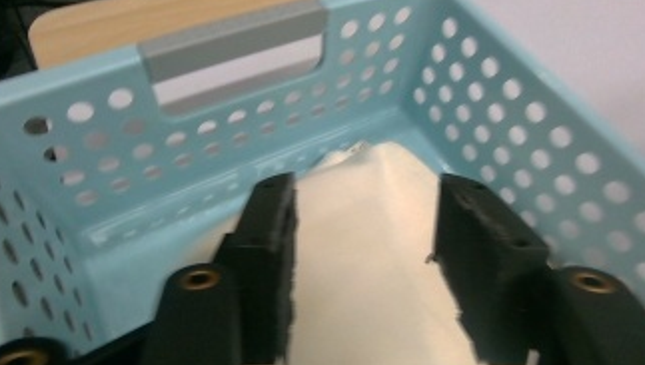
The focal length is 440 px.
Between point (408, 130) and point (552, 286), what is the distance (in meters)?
0.202

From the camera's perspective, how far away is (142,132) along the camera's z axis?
0.187 m

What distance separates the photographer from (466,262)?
0.085m

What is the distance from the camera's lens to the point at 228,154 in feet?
0.743

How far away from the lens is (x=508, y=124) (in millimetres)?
203

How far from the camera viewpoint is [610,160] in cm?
16.5

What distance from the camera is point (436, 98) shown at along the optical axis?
23.9 centimetres

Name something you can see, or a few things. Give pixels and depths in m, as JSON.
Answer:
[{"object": "light blue basket", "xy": [524, 112], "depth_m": 0.192}, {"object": "cream cloth", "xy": [376, 272], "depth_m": 0.194}]

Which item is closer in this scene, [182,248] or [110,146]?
[110,146]

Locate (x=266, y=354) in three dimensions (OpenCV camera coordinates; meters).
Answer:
(-0.010, 0.030, 0.076)

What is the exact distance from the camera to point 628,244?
0.170 meters

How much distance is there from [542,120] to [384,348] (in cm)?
11.9

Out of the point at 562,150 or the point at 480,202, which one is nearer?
the point at 480,202

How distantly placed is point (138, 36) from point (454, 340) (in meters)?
0.293

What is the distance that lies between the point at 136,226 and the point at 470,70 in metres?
0.181

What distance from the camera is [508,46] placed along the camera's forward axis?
188 millimetres

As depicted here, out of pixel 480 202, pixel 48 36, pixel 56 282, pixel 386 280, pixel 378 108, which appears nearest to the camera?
pixel 480 202

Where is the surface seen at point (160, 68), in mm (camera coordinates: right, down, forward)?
(-63, -44, 169)
